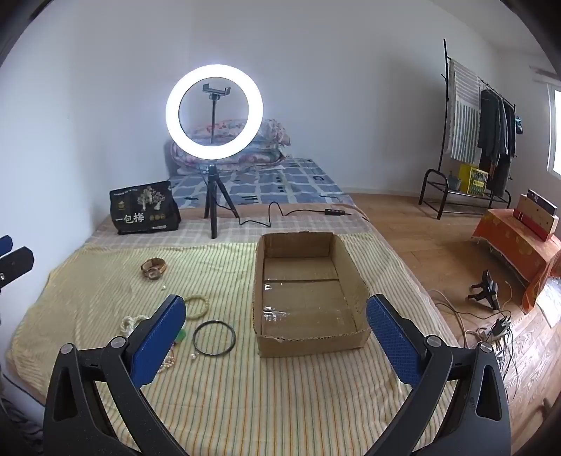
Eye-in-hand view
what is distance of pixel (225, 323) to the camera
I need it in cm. Approximately 33.3 centimeters.
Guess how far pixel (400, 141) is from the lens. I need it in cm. Approximately 164.5 centimeters.
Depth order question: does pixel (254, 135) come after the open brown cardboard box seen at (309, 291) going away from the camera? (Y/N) Y.
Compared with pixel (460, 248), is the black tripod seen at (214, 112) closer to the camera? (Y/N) Y.
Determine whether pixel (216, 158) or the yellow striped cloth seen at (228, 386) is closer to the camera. The yellow striped cloth seen at (228, 386).
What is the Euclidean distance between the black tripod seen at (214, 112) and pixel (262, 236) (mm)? Approximately 341 millimeters.
